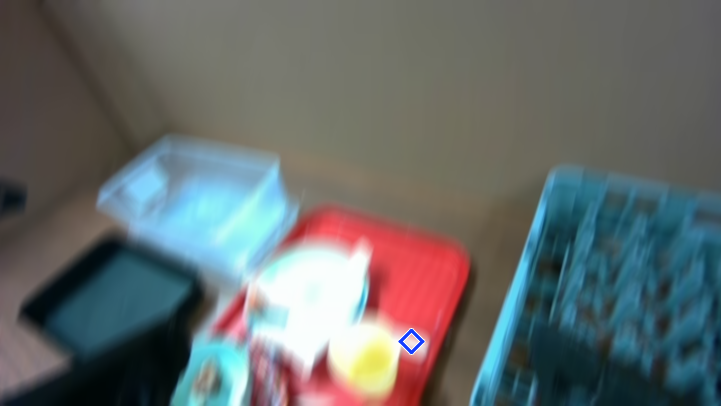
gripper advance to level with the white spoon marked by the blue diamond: 28 centimeters
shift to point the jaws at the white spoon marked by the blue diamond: right 7 centimeters, down 28 centimeters
